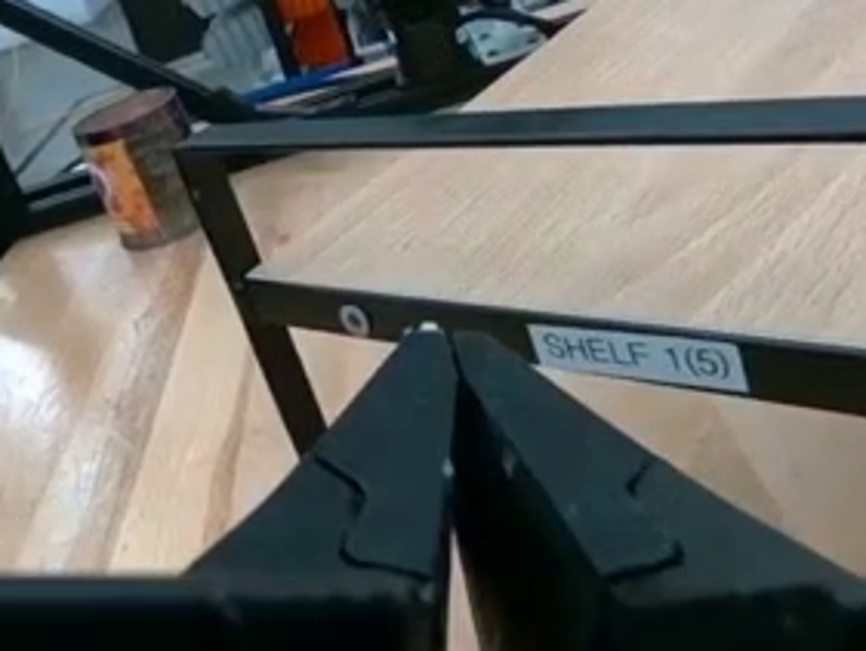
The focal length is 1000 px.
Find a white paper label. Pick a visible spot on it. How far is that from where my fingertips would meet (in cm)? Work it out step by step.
Where the fingertips would meet: at (443, 371), depth ≈ 10.9 cm
White paper label: at (679, 362), depth ≈ 15.8 cm
Ahead = object depth - fingertip depth = 15.8 - 10.9 = 4.9 cm
Right of the fingertips ≈ 4.2 cm
Down from the fingertips ≈ 0.7 cm
Straight-line distance = √(ahead² + right² + down²) = √(4.9² + 4.2² + 0.7²) = 6.5 cm
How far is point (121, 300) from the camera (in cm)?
64.3
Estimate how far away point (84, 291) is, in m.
0.681
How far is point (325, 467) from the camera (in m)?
0.072
